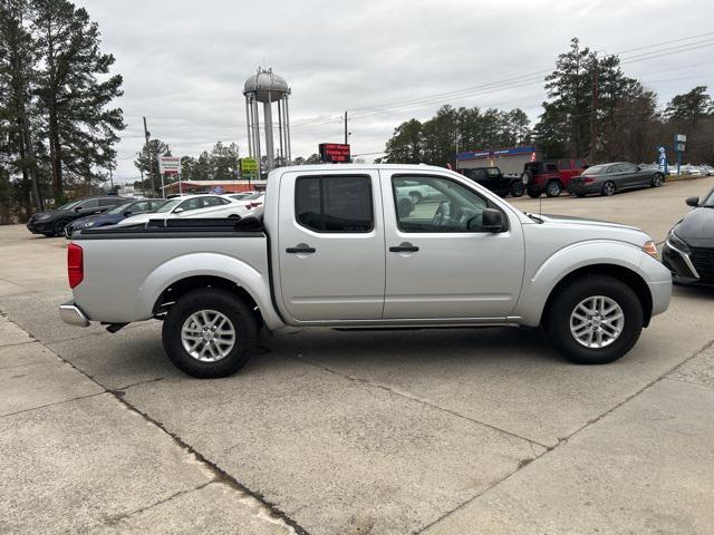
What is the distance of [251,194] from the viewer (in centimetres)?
2030

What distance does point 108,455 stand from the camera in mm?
3504

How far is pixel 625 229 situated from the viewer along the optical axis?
5.04 metres

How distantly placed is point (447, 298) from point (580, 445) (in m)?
1.70

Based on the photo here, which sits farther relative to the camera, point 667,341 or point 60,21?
point 60,21

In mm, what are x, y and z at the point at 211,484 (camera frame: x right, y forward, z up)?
(-835, 3125, -1245)

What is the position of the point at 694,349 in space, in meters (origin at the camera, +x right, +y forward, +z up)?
(3.26, 5.26, -0.79)

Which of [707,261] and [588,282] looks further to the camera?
[707,261]

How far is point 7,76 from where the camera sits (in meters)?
42.2

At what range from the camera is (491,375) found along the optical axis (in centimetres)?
474

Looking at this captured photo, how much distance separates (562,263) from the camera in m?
4.73

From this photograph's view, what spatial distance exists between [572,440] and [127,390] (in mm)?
3556

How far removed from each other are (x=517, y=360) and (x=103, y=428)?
3.54 m

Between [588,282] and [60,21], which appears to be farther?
[60,21]

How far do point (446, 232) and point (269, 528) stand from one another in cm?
288

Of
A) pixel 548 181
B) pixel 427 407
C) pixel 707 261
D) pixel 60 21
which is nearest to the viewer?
pixel 427 407

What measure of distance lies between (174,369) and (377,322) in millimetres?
2019

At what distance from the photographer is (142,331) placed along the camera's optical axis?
6723 mm

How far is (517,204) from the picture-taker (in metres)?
25.2

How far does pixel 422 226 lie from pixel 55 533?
337 centimetres

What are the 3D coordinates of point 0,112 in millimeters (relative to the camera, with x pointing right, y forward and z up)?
(-25992, 39719, 11349)

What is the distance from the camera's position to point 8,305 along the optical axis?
8.66 metres

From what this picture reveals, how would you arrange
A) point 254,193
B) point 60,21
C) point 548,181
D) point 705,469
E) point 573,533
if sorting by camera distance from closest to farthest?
1. point 573,533
2. point 705,469
3. point 254,193
4. point 548,181
5. point 60,21
